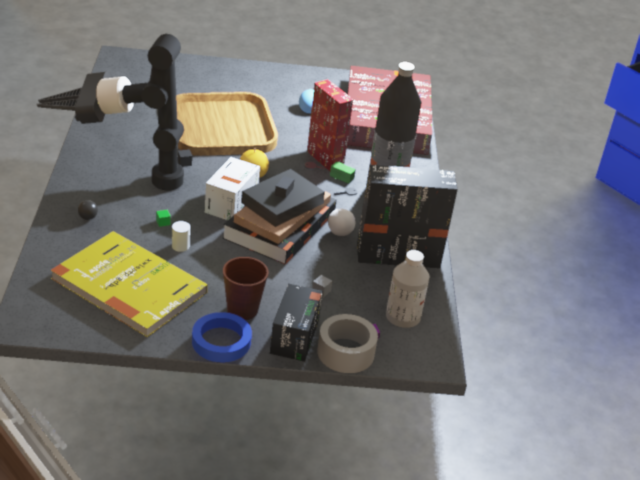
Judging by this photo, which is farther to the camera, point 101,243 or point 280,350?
point 101,243

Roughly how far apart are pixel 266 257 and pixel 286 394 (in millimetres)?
680

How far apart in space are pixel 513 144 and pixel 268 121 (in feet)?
4.972

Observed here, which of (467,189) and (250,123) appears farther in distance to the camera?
(467,189)

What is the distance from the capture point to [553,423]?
8.973ft

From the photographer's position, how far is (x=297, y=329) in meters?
1.873

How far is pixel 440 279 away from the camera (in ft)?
7.030

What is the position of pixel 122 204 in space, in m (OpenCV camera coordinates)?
(-0.411, -0.074, 2.234)

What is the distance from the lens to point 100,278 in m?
2.006

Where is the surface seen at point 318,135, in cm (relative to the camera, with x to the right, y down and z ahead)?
(-0.3, -23.4, 240.8)

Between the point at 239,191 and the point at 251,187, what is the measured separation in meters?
0.033

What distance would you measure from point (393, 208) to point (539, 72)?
7.870 ft

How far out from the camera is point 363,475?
2535 millimetres

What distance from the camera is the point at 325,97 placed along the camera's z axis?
2341 mm

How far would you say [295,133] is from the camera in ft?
8.290

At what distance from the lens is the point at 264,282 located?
1944 mm

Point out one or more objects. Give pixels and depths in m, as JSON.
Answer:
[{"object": "book", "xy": [129, 283], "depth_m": 2.003}, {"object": "bottle", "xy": [397, 121], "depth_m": 2.213}]

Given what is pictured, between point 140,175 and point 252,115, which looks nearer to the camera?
point 140,175
